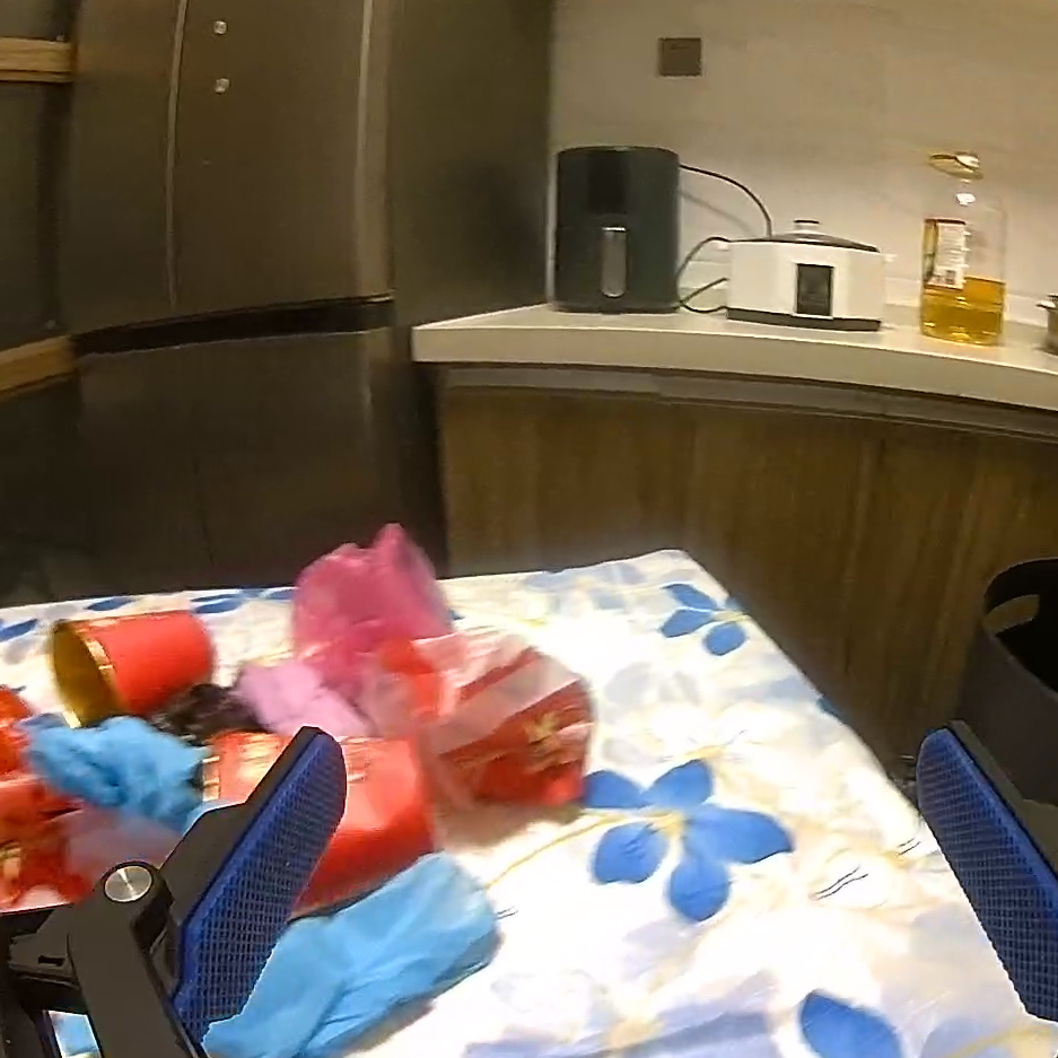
If a person has spotted the red wrapper @ 493,715, is looking leftward in the picture the right advice for finding the red can @ 116,664?
yes
A hand sweeping in sideways from the right side of the frame would come level with which one first, the red wrapper @ 493,715 or the red can @ 116,664?
the red wrapper
Should someone behind the camera, looking the same way, grab the grey fridge @ 305,165 with their right or left hand to avoid reaching across their body?
left
